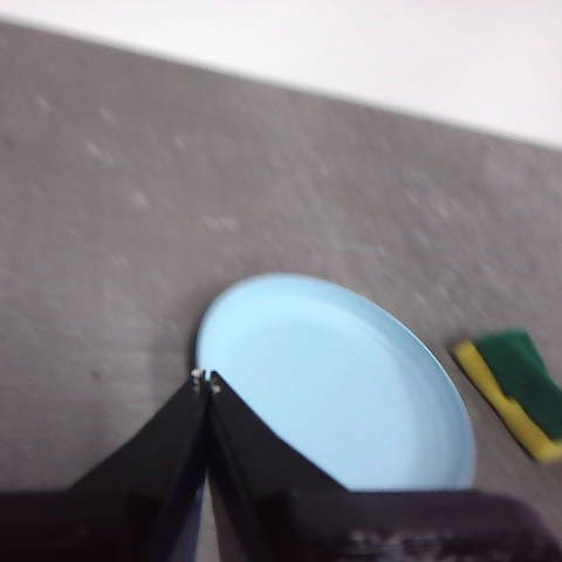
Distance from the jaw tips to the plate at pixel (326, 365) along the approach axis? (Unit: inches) 9.3 in
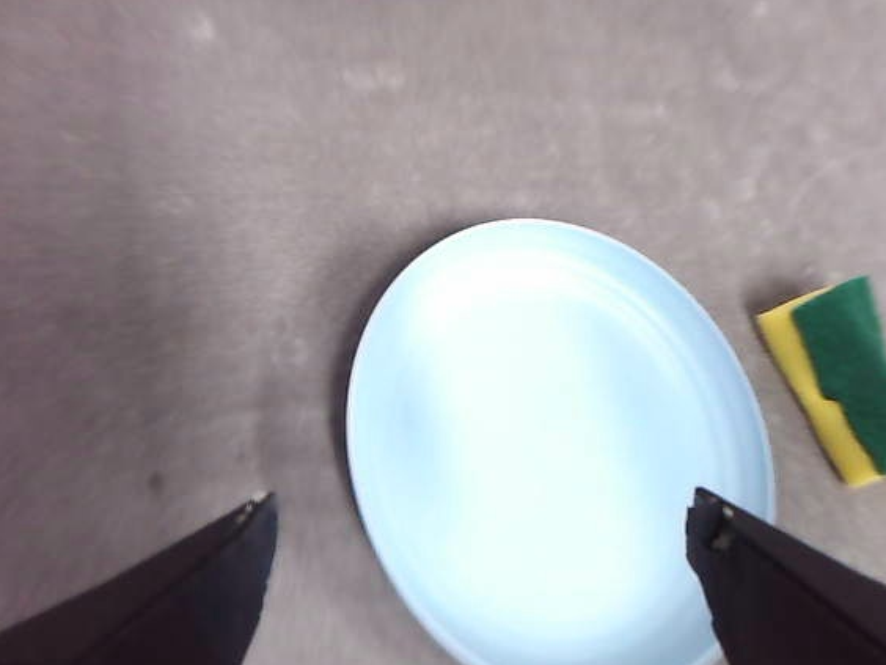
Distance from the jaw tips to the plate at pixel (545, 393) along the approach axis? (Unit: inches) 7.2 in
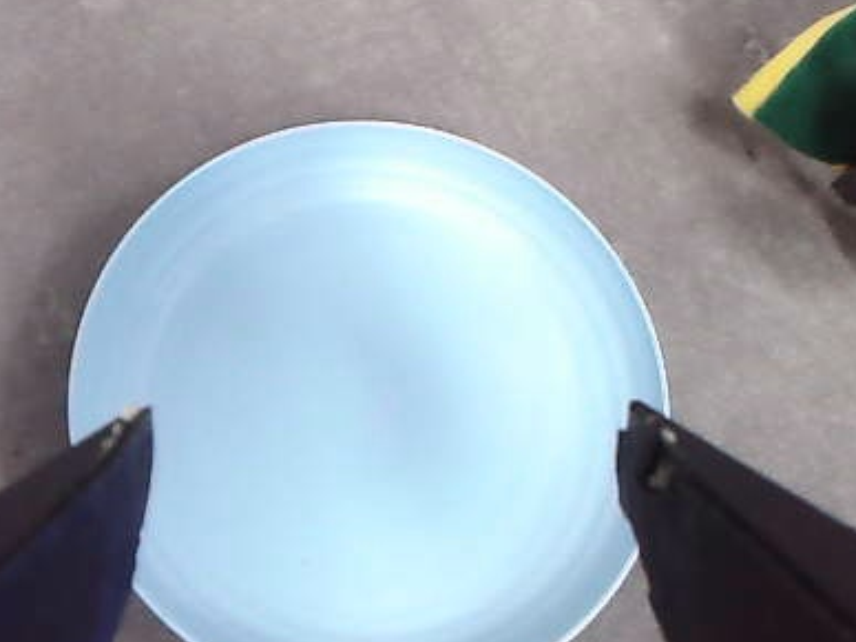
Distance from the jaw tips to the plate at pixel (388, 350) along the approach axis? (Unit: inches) 8.4 in
